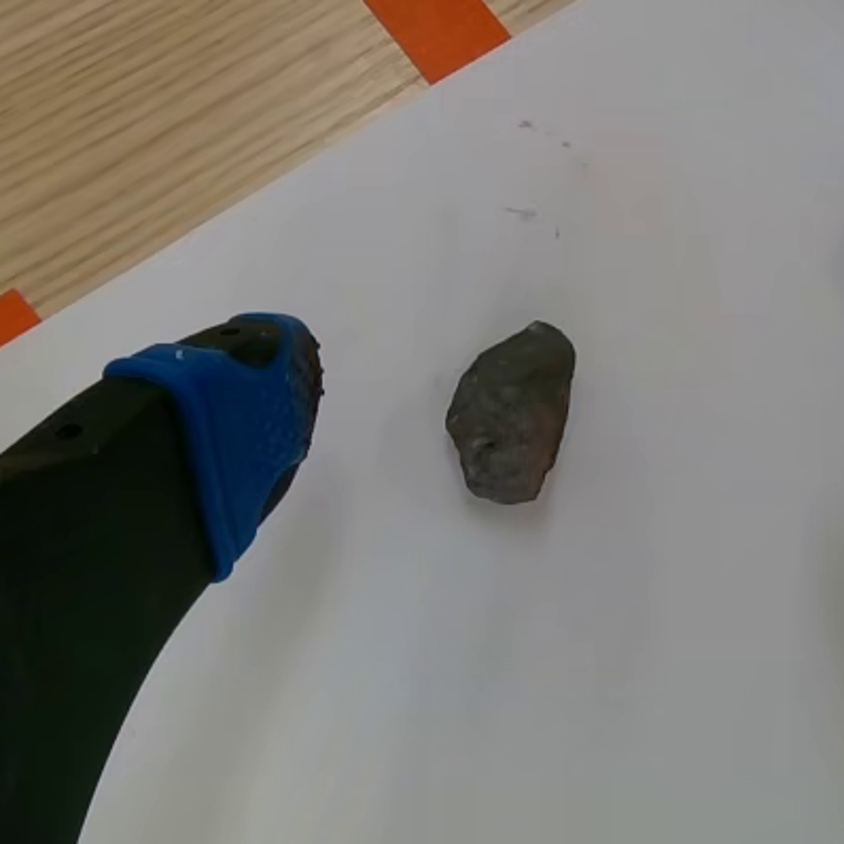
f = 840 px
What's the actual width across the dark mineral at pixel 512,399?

I'd put it at 0.018 m.

